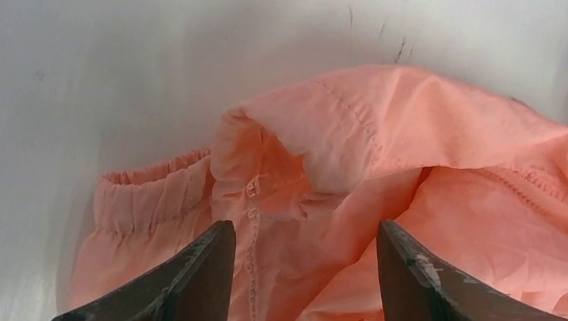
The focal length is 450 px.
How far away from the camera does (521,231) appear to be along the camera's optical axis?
182 millimetres

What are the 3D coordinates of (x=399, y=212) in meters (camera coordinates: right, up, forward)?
(0.052, -0.023, 0.201)

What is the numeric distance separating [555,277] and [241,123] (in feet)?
0.452

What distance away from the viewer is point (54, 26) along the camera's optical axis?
0.125 meters

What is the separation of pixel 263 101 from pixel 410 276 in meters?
0.062

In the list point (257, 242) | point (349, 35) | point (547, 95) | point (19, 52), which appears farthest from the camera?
point (547, 95)

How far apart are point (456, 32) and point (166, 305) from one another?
19.7cm

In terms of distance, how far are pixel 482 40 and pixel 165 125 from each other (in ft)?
0.573

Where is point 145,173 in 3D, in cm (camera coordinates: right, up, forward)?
(-4.2, -0.4, 14.2)

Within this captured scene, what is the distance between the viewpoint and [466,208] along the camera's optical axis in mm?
186

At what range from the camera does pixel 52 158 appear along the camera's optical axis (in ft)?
0.435

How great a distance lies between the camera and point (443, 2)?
209mm

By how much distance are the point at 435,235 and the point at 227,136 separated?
0.311 feet

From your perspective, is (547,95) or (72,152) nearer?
(72,152)

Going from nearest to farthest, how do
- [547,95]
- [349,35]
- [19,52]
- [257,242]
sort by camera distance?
[19,52], [257,242], [349,35], [547,95]

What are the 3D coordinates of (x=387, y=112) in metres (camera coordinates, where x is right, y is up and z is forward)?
(0.031, 0.015, 0.134)

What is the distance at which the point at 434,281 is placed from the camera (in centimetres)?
8.8

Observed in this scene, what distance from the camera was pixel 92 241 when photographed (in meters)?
0.140

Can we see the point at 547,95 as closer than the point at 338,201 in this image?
No

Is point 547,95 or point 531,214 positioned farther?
point 547,95

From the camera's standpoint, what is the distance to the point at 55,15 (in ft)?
0.409

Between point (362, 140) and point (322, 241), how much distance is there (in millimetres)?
60

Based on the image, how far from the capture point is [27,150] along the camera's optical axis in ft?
0.422
